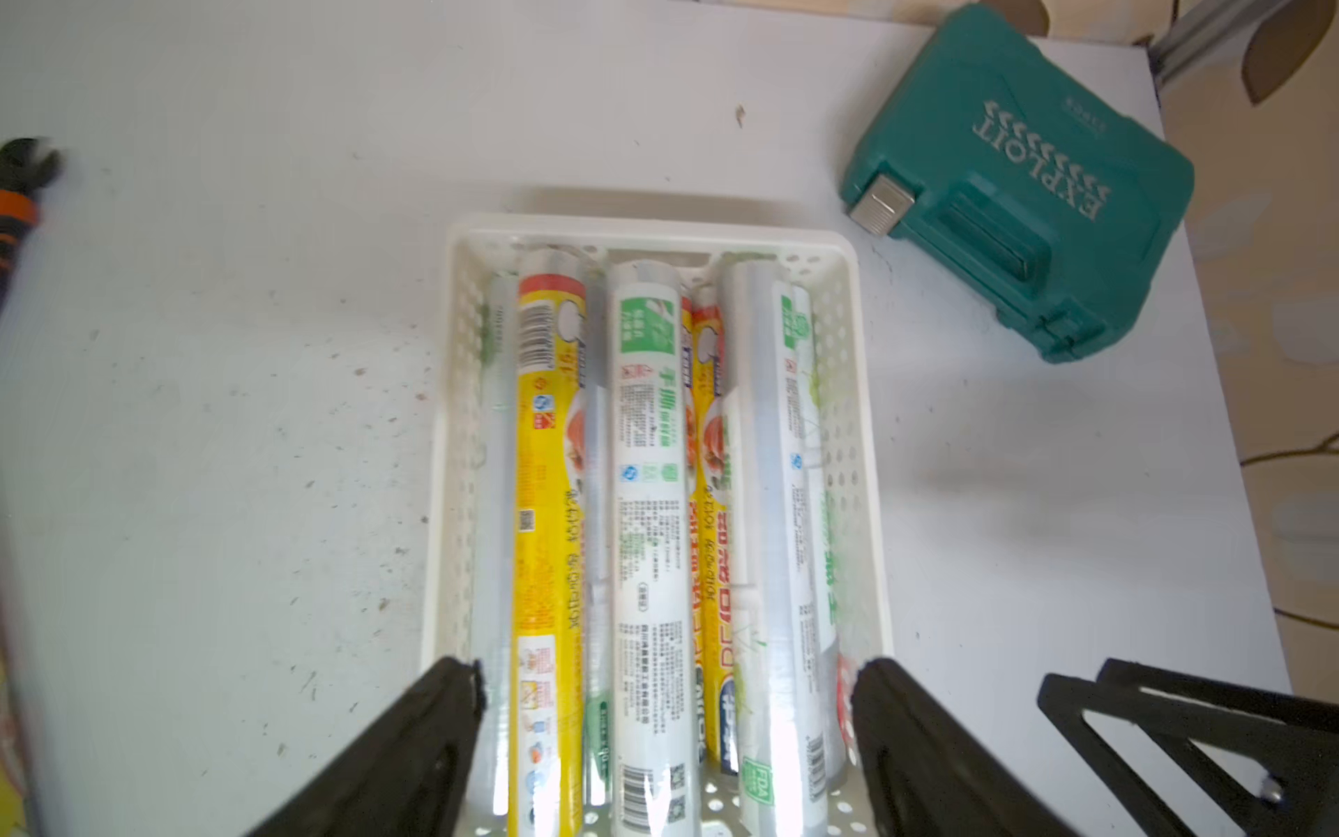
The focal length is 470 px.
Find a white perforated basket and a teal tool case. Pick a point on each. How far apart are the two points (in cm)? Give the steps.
White perforated basket: pixel (490, 239), depth ≈ 28.2 cm
Teal tool case: pixel (997, 169), depth ≈ 35.9 cm
Offset across the image ≈ 36.9 cm
Depth offset = 35.9 - 28.2 = 7.7 cm
Distance = sqrt(offset across the image^2 + depth offset^2) = sqrt(36.9^2 + 7.7^2) = 37.7 cm
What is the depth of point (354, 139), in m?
0.358
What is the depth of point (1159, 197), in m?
0.371
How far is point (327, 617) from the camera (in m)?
0.303
